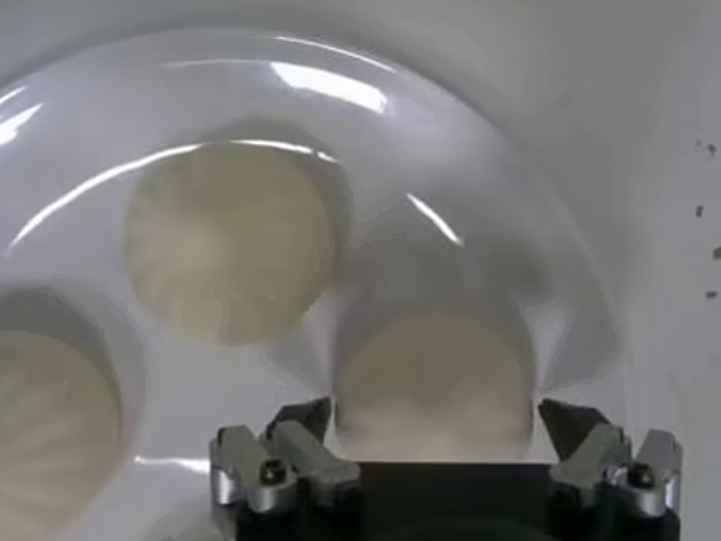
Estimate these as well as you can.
depth from camera for pixel <591, 184>
Reply in plain English.
=> Looking through the camera, pixel <591, 184> is about 25 centimetres away.
how far away is pixel <598, 324> from the camera in this shot
Reply in plain English.
=> The estimated depth of pixel <598, 324> from the camera is 24 centimetres.
I'd like the distance from the camera to pixel <591, 270>. Reply in plain English.
=> Pixel <591, 270> lies at roughly 24 centimetres from the camera.
